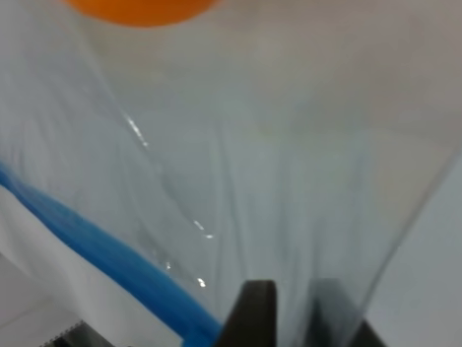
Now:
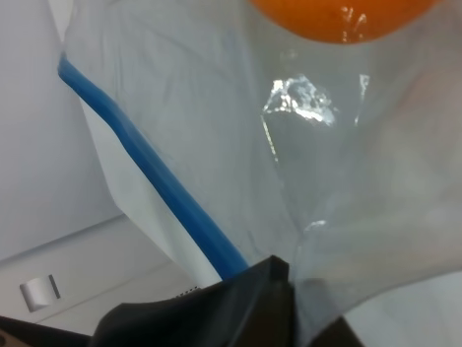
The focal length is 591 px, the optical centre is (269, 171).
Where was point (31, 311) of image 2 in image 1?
out of view
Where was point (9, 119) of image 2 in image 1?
out of view
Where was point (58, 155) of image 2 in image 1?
out of view
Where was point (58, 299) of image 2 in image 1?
out of view
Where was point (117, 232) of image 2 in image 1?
out of view
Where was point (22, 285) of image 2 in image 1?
out of view
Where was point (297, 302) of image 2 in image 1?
on the gripper
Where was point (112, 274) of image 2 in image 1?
out of view
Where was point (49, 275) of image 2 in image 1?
out of view
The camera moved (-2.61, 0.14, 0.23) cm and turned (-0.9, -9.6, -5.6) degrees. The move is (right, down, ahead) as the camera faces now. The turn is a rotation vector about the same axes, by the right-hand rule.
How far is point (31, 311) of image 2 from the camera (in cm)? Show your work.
Match in image 1: out of view, so can't triangulate
Depth by eye: about 114.3 cm
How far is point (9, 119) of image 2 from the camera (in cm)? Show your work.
Match in image 1: out of view, so can't triangulate
Depth by eye: about 73.9 cm
